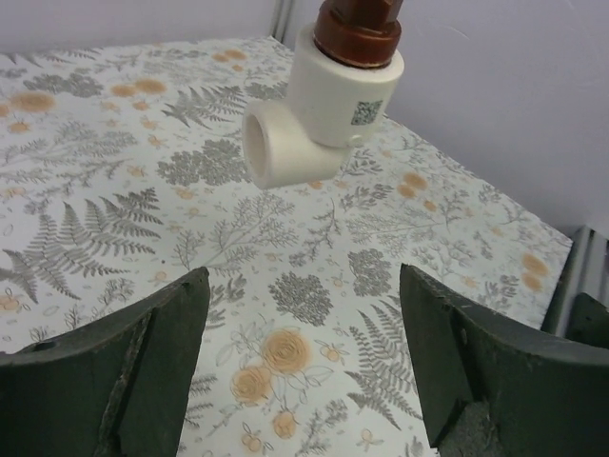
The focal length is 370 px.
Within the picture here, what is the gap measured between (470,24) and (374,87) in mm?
623

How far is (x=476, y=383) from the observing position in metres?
0.08

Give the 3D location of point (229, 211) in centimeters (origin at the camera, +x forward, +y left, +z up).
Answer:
(40.6, 8.7, 1.9)

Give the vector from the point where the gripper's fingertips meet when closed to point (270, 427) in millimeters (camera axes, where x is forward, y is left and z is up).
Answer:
(121, 27, -125)

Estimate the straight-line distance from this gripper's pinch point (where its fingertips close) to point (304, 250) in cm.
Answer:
25.2

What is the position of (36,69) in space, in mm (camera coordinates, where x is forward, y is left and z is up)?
(475, 352, 206)

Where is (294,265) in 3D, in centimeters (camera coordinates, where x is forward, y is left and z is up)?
(38.3, 1.6, -3.6)

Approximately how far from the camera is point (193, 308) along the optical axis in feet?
0.42

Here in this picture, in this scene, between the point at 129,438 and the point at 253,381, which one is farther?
the point at 253,381

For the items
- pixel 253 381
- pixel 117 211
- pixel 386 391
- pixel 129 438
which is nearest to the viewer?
pixel 129 438

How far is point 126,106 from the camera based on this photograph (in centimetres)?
48.0

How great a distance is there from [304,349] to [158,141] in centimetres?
30.6

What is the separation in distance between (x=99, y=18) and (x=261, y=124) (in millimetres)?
574

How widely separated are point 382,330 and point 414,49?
21.56 inches

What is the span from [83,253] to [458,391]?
326 mm

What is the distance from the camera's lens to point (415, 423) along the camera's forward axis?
12.01 inches

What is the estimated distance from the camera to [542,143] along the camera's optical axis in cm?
61.7

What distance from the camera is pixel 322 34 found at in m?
0.11

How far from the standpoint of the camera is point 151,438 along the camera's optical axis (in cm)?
9.4

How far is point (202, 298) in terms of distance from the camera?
139 millimetres

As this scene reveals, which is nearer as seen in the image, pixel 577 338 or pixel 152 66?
pixel 577 338

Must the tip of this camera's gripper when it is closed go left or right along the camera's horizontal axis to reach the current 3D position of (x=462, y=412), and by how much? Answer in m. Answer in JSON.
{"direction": "right", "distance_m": 0.040}

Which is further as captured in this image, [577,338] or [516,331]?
[577,338]

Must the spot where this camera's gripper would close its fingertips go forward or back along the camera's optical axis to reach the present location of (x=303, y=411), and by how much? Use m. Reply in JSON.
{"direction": "forward", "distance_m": 0.136}

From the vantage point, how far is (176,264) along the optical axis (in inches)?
13.41

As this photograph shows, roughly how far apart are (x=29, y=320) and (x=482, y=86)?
69.5 cm

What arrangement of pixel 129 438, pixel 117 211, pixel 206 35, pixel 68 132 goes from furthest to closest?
pixel 206 35, pixel 68 132, pixel 117 211, pixel 129 438
